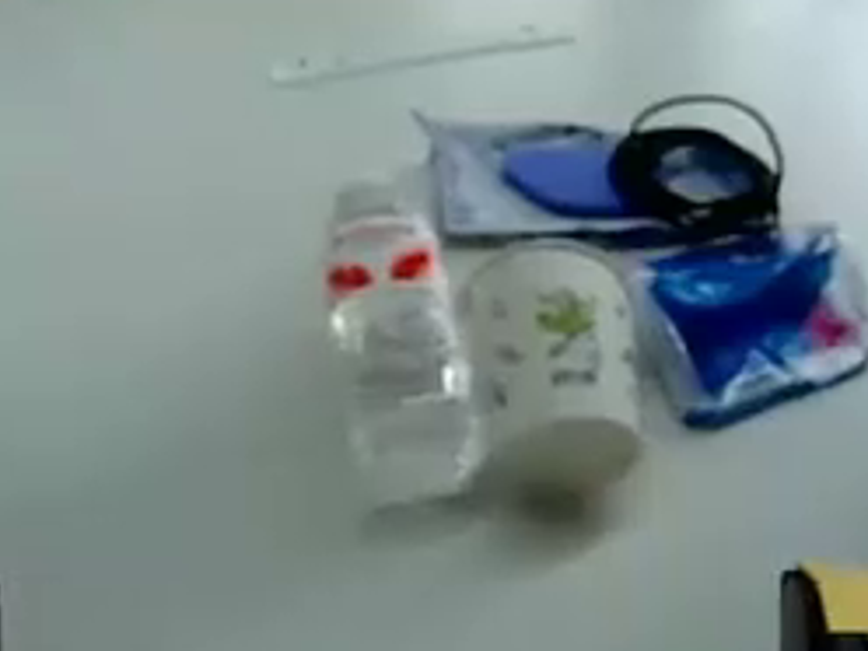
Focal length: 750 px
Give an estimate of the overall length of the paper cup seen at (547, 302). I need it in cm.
9.9

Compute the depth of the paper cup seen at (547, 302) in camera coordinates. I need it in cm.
27.2

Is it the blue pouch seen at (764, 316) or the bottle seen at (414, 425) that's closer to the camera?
bottle

